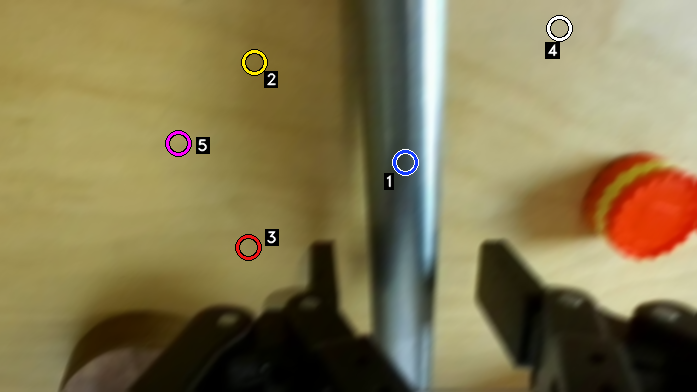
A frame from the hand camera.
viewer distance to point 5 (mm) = 152
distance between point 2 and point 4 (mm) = 89
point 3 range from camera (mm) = 173
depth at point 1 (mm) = 144
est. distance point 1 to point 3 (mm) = 62
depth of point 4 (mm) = 160
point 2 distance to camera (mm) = 146
